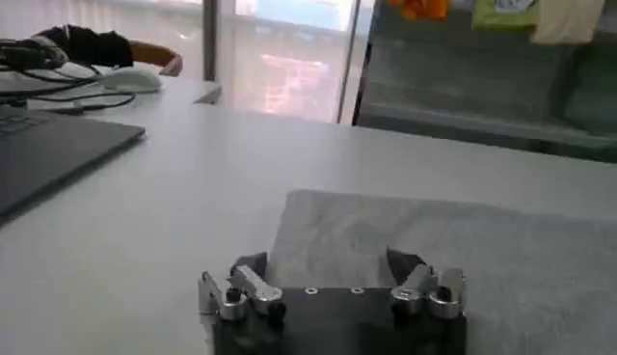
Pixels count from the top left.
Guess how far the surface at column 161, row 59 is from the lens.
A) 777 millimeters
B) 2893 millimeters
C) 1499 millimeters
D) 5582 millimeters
C)
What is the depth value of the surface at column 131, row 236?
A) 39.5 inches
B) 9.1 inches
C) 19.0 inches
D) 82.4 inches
B)
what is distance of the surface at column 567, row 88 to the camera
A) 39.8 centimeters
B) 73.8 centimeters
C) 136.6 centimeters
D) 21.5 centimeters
C)
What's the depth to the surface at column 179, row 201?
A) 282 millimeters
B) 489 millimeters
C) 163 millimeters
A)
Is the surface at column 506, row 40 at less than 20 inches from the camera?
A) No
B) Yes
A)
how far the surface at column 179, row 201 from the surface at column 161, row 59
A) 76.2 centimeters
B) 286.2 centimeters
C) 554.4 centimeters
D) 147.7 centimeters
D)
